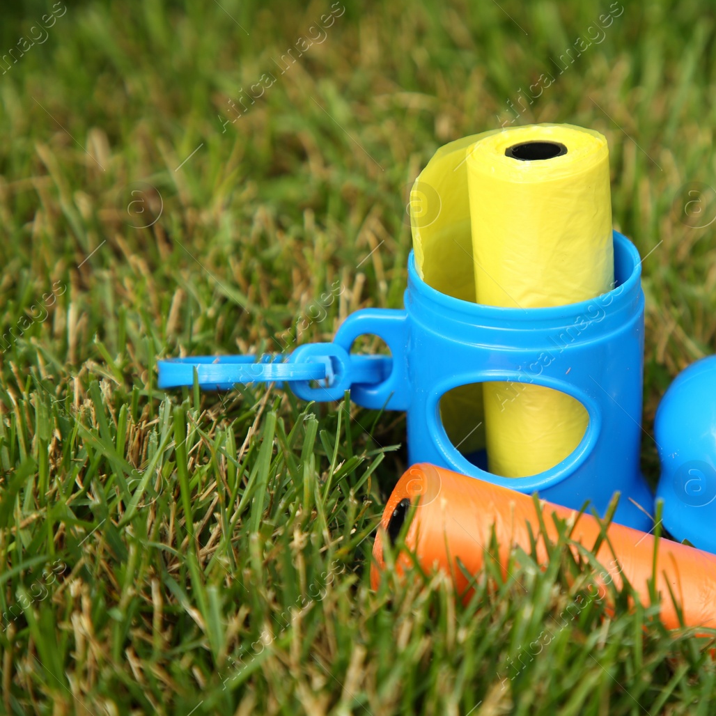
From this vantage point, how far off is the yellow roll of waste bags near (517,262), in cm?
23.3 centimetres.
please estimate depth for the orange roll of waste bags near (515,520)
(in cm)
22.9 centimetres.
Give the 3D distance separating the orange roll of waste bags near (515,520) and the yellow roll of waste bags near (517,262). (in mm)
39 millimetres.
